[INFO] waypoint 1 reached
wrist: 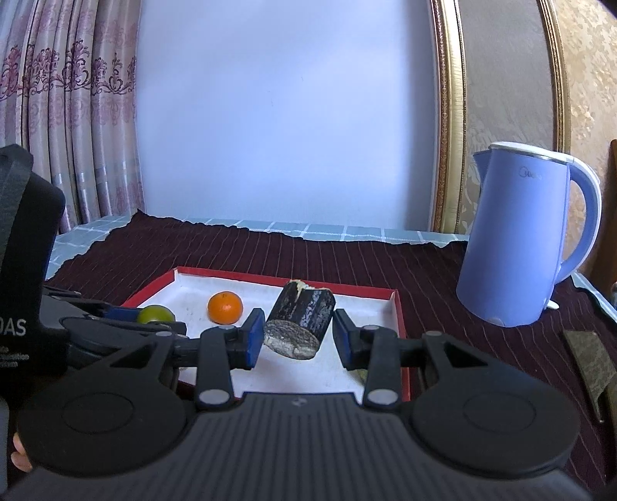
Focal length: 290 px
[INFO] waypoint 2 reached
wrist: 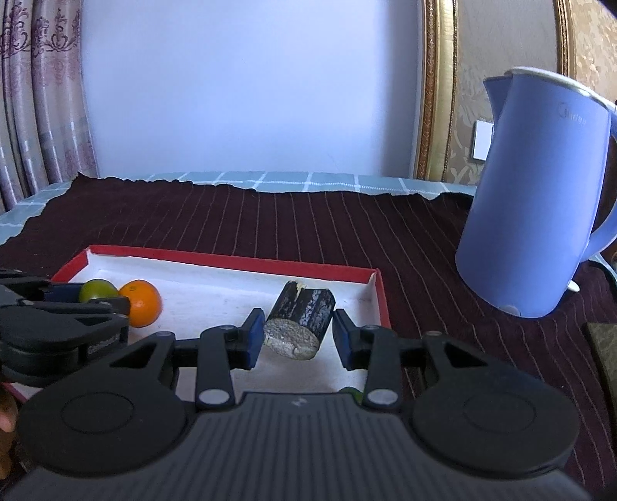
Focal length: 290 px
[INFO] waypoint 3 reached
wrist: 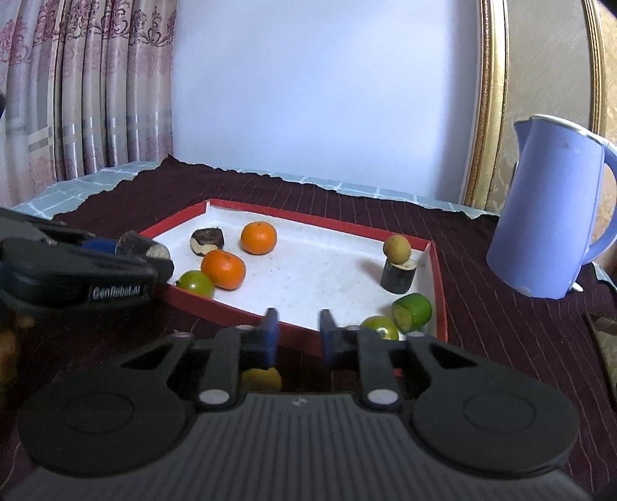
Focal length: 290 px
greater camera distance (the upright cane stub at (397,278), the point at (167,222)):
the point at (167,222)
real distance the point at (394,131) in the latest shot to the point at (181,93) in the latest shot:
36 inches
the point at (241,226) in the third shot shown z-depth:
15 inches
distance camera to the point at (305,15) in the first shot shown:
28 inches
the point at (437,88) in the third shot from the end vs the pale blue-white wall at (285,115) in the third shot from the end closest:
the point at (437,88) in the third shot from the end
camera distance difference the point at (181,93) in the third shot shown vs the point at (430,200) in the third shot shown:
18 inches
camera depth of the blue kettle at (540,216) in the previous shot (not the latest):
7 inches
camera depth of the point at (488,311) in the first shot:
12 inches
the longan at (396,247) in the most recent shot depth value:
10 inches
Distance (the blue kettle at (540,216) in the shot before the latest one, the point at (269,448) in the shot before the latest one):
10 inches
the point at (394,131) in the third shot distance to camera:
31 inches
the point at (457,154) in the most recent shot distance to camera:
28 inches
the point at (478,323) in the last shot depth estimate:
9 inches
